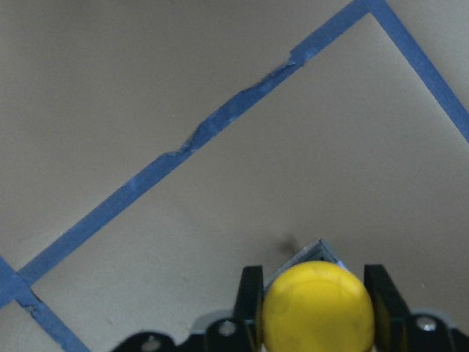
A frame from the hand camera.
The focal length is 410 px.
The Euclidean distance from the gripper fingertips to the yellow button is 27 mm.
